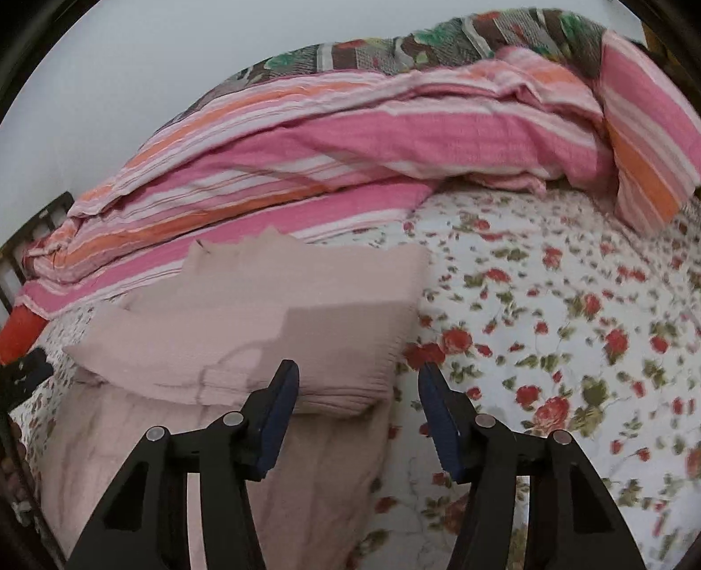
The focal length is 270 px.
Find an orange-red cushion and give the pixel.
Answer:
(16, 332)

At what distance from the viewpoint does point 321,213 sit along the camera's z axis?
0.33m

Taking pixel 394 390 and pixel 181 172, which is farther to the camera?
pixel 181 172

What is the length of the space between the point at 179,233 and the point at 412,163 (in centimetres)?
38.6

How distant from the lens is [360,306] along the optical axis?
171 millimetres

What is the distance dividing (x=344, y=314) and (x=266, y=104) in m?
0.32

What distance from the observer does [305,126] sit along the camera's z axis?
11.64 inches

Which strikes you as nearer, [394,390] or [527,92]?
[394,390]

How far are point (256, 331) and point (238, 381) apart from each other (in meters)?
0.04

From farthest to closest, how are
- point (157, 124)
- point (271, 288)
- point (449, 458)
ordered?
point (157, 124), point (271, 288), point (449, 458)

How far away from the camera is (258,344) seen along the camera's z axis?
0.16 m

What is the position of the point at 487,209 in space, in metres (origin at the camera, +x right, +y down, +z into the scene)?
(0.162, -0.092, 0.289)

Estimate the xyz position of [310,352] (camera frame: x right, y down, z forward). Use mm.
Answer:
(-22, 37, 146)

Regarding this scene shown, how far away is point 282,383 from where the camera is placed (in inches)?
3.83

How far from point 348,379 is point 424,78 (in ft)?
1.18

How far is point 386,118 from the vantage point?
11.17 inches

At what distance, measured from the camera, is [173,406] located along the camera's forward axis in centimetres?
14.7

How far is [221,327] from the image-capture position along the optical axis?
0.606 feet
